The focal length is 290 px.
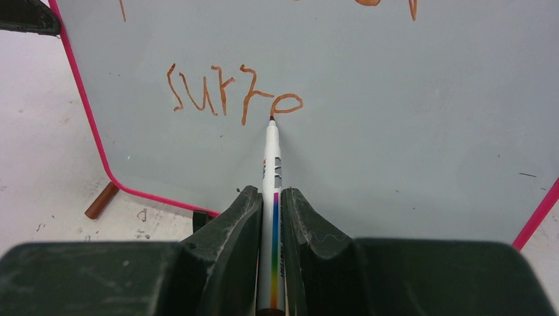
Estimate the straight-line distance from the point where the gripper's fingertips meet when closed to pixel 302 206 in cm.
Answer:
4.3

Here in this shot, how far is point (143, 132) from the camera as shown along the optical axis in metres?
0.24

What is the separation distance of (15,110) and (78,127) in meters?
0.12

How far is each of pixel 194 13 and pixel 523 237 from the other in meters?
0.26

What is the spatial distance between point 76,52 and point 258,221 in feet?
0.71

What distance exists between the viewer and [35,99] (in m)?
0.40

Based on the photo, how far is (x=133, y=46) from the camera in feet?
0.67

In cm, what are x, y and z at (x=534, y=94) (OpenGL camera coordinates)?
(13.5, 3.3, -14.9)

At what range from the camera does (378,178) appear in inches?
7.88

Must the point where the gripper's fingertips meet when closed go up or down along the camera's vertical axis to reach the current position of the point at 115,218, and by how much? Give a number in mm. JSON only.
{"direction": "down", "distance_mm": 46}

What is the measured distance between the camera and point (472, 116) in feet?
0.53

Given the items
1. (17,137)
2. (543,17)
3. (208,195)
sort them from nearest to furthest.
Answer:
(543,17), (208,195), (17,137)

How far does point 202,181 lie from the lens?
25.3cm

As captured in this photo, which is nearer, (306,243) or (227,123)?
(306,243)

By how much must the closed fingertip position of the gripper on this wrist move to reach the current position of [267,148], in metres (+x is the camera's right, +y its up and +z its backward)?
(-0.003, 0.024, -0.022)

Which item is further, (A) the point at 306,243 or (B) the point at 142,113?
(B) the point at 142,113

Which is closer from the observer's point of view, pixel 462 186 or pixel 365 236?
pixel 462 186

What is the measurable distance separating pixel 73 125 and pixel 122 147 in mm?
172

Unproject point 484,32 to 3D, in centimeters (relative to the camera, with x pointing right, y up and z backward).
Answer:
(10.4, 6.3, -14.2)

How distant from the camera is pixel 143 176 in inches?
10.67

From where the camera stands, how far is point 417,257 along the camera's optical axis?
3.1 centimetres

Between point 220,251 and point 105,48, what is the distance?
0.695 ft

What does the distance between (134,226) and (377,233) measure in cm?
23.7

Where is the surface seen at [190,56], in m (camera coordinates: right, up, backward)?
(-0.059, 0.069, -0.195)

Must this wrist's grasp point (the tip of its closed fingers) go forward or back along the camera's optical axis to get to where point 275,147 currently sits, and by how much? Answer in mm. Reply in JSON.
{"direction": "forward", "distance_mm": 23}

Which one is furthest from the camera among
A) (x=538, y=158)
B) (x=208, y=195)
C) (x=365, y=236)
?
(x=208, y=195)

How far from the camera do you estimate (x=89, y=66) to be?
0.22 meters
